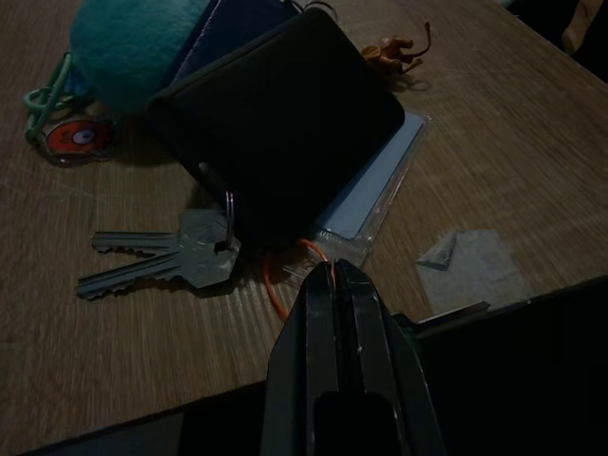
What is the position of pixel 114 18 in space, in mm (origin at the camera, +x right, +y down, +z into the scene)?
(-79, -89, 156)

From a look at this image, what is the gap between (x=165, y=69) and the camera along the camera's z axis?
15.6 centimetres

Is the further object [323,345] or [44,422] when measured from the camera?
[44,422]

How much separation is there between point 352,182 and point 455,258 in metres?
0.05

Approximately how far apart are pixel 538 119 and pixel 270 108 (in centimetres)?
14.1

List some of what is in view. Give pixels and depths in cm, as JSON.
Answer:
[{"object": "keys", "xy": [161, 256], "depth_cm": 13.7}]

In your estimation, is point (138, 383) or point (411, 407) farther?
point (138, 383)

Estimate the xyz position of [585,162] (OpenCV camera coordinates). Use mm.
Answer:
(130, -32, 174)

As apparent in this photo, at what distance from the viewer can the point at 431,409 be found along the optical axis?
0.06 meters

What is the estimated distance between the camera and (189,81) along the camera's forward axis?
137 millimetres

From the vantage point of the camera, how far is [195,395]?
0.11 m

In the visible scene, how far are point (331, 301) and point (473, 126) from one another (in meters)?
0.14

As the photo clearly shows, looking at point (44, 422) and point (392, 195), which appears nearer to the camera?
point (44, 422)

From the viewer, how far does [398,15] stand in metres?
0.26

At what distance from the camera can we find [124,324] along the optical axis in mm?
126

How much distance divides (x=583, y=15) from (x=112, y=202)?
1.15 m

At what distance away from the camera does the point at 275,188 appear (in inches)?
5.53

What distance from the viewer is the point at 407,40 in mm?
205
